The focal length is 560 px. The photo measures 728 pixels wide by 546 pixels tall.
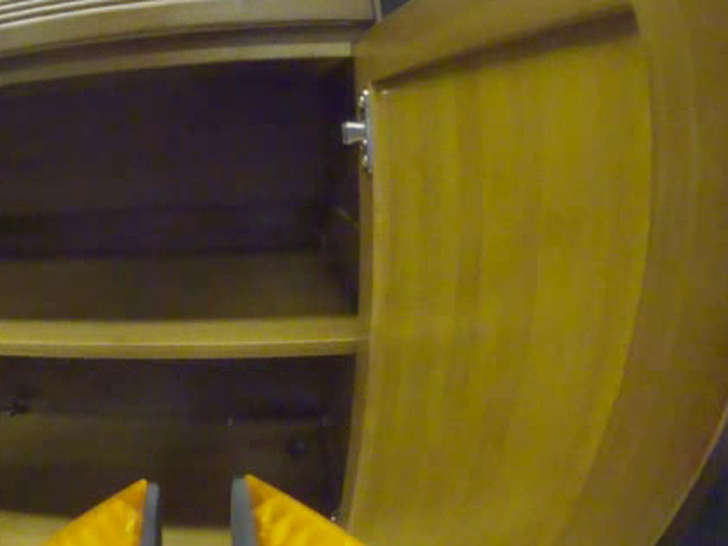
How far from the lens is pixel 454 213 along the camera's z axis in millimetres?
221

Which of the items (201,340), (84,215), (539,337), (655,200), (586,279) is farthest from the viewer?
(84,215)

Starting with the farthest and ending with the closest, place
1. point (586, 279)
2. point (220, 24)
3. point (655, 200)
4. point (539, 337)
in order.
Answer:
1. point (220, 24)
2. point (539, 337)
3. point (586, 279)
4. point (655, 200)

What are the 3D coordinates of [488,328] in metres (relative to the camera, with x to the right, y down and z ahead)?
(0.046, 0.022, 0.195)

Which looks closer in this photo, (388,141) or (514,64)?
(514,64)

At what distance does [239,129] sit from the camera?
1.973 ft

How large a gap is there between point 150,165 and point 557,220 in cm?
55.1

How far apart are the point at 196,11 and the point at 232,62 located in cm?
4.4

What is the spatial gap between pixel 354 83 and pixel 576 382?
0.259m

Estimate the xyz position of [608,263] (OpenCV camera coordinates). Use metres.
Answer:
(0.061, -0.002, 0.127)

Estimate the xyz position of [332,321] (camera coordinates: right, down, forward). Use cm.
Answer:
(-2.2, 4.0, 40.1)

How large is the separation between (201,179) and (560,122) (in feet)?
1.757

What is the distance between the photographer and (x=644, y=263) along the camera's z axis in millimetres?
113

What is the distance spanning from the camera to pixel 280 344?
36.2 centimetres

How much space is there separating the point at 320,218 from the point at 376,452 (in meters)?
0.363

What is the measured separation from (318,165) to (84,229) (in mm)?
295

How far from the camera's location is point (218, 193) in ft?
2.029

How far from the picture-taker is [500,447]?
18.2cm

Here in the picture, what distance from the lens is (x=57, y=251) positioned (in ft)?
1.912

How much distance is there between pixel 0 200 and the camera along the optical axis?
0.556 meters

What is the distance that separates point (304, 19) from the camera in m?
0.285

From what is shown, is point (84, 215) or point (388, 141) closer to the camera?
point (388, 141)
